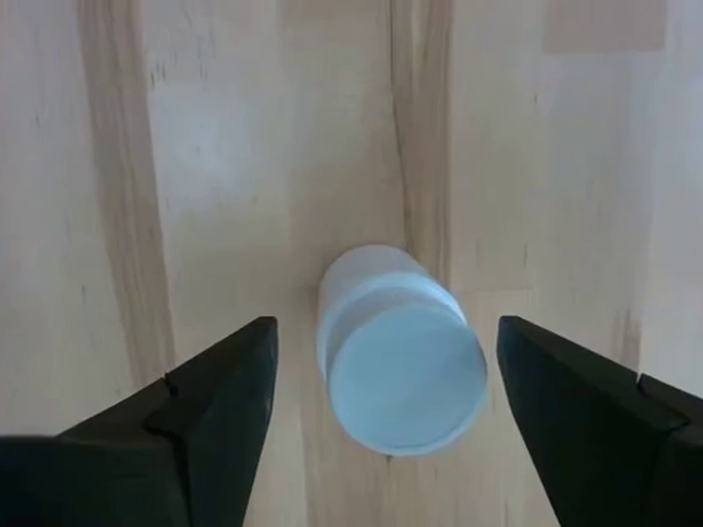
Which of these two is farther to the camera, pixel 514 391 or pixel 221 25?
pixel 221 25

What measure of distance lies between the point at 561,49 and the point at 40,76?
0.173 m

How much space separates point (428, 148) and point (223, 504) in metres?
0.128

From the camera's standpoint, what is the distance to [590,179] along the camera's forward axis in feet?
0.557

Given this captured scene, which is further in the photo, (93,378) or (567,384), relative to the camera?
(93,378)

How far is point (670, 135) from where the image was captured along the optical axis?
16.8 cm

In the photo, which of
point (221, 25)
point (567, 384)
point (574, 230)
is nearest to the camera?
point (567, 384)

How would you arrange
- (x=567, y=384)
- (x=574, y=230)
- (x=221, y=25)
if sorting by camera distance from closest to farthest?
(x=567, y=384), (x=221, y=25), (x=574, y=230)

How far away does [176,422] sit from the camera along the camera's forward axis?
0.061m

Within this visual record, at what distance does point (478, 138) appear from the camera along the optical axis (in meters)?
0.165

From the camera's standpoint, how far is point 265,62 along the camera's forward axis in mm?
156

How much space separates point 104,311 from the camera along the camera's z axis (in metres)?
0.169

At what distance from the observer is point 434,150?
0.165 m

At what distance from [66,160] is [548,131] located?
0.541ft

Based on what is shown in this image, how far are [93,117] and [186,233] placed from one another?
4.8 cm

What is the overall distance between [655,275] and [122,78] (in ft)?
0.665

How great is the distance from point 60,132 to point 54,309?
62mm

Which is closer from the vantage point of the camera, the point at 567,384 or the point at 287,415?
the point at 567,384

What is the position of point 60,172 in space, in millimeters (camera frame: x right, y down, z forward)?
(-98, -31, 159)

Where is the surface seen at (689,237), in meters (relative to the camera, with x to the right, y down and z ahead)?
(0.127, -0.010, 0.176)

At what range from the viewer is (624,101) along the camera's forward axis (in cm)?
16.5

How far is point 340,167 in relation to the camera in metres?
0.164

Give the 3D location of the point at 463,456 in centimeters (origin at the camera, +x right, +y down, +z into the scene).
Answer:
(4.5, 7.7, 19.0)
